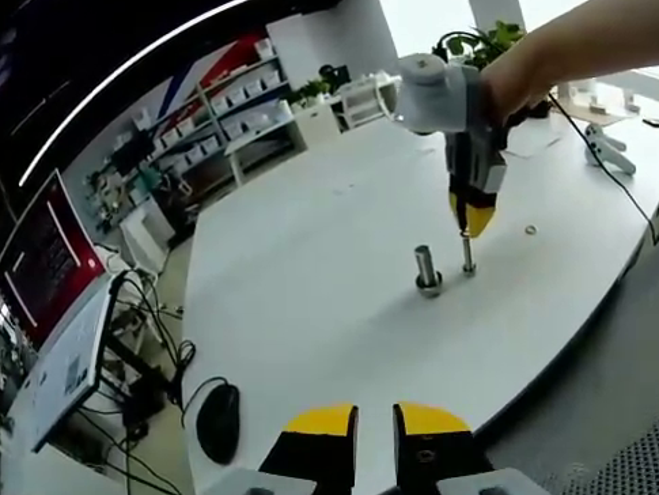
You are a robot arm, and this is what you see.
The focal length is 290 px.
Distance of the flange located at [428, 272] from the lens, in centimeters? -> Around 33.4 centimeters.
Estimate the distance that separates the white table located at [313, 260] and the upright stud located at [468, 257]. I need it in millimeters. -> Roughly 275 millimeters in a straight line.
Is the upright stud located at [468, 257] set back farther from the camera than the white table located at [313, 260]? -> no
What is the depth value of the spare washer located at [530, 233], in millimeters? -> About 355 millimeters.
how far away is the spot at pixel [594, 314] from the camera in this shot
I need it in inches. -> About 8.8 inches.
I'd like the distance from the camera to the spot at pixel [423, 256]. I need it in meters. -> Its depth is about 0.322 meters.
